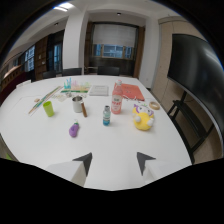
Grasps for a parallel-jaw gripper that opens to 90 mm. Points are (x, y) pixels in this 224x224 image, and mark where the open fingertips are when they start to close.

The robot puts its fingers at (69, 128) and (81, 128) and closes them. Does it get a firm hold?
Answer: Yes

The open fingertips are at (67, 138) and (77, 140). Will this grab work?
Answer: No

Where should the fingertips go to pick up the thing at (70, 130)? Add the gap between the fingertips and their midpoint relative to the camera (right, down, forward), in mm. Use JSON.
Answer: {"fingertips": [[68, 129], [81, 129]], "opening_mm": 76, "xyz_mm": [-199, 90, 433]}

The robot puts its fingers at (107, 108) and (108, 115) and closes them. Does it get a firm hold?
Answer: Yes

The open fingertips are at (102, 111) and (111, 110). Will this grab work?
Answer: Yes

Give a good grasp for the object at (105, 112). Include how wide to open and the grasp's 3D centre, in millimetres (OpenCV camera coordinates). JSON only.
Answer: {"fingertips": [[100, 113], [113, 111]], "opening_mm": 63, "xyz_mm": [-25, -1, 438]}

